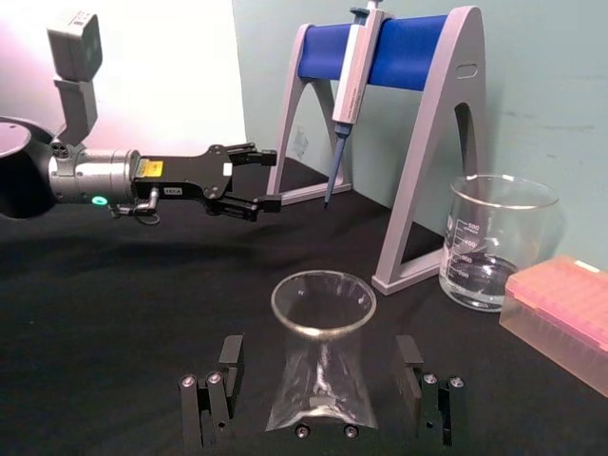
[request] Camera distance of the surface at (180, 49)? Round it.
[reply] It's about 95 cm away.
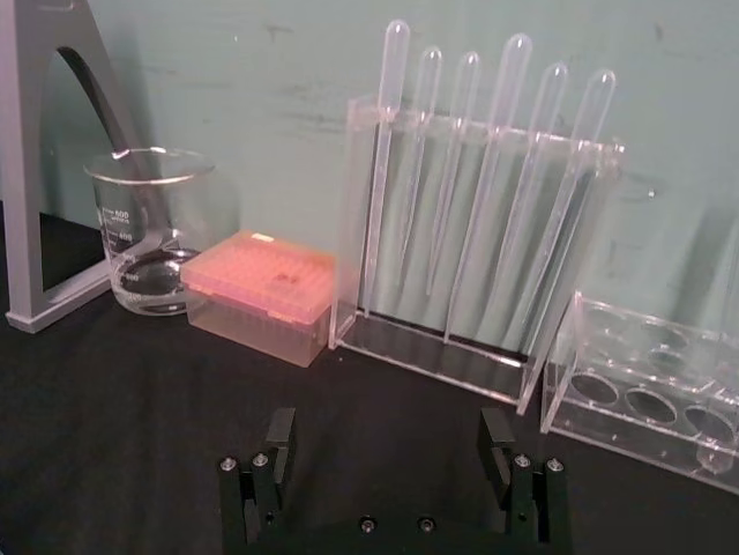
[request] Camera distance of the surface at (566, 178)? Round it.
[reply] It's about 28 cm away.
